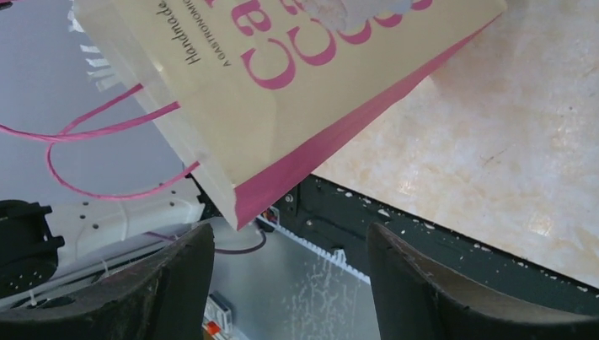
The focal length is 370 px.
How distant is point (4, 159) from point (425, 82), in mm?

716 mm.

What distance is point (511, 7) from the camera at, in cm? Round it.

33 cm.

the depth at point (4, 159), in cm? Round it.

65 cm.

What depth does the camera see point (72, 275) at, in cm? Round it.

73 cm.

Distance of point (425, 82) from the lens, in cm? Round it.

41 cm.

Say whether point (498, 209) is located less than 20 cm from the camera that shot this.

Nope.

